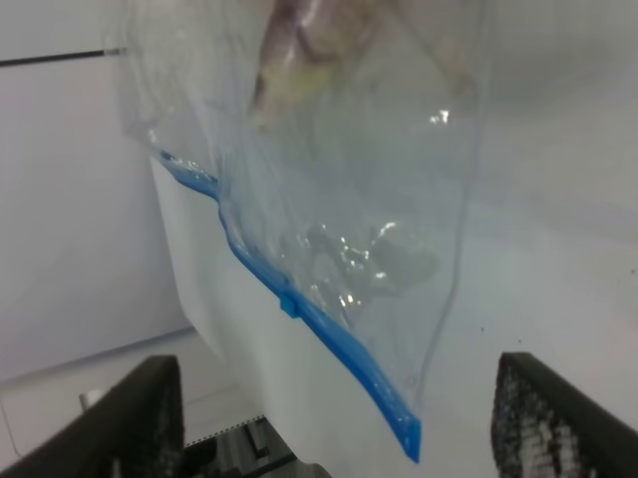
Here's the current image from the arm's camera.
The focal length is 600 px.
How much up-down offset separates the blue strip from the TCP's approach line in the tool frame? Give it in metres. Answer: 0.126 m down.
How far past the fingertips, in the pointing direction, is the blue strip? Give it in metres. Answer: 0.162 m.
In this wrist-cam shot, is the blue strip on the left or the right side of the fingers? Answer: Right.
